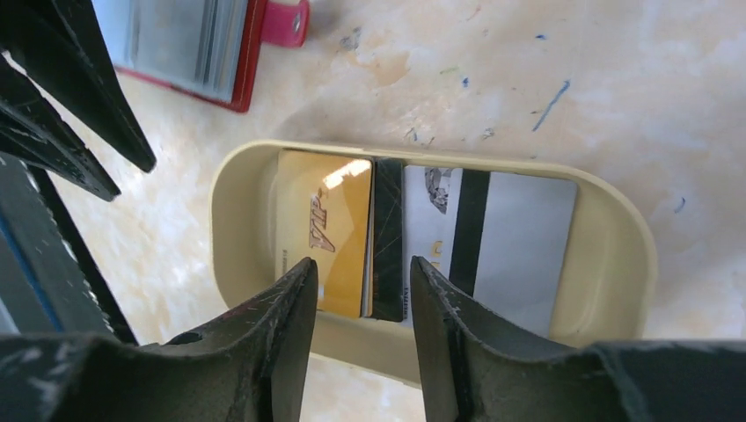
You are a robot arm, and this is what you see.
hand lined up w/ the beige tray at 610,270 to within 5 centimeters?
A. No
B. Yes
A.
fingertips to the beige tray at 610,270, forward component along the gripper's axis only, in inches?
0.3 inches
